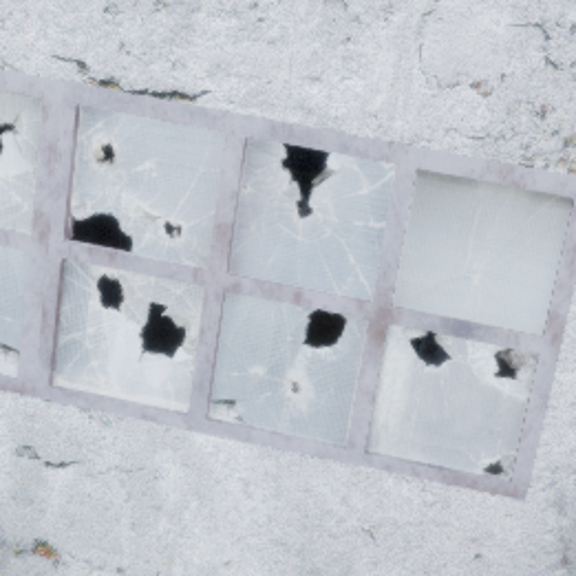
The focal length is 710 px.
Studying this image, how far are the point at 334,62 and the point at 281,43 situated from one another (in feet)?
1.33

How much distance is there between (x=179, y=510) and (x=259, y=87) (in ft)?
11.2

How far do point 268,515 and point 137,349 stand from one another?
783cm

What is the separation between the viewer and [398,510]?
5.49 meters

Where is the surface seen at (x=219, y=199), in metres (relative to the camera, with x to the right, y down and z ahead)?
(-0.47, -0.66, 5.48)

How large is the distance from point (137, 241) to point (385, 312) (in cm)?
822

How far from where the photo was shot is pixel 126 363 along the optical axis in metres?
13.3

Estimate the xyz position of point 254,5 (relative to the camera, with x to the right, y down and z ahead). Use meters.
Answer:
(-0.20, -2.01, 5.14)

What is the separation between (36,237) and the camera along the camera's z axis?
19.4 feet

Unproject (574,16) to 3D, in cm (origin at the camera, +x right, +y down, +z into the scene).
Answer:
(198, -187, 458)

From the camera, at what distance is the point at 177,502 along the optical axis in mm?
5945

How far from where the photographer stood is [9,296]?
61.4 feet

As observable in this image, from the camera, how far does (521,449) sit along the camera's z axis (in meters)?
5.19

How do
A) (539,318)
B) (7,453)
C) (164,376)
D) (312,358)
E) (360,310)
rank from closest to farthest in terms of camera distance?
(360,310), (7,453), (164,376), (312,358), (539,318)

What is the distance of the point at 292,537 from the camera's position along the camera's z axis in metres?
5.74

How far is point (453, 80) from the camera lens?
4.86 meters

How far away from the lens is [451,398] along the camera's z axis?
13.4m

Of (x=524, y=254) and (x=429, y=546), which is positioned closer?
(x=429, y=546)

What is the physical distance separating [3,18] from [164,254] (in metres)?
7.22

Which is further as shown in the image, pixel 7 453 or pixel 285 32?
pixel 7 453

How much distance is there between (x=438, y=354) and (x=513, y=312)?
9.96 meters

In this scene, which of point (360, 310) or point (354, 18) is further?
point (360, 310)

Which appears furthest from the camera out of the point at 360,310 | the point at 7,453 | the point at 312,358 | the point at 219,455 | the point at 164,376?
the point at 312,358
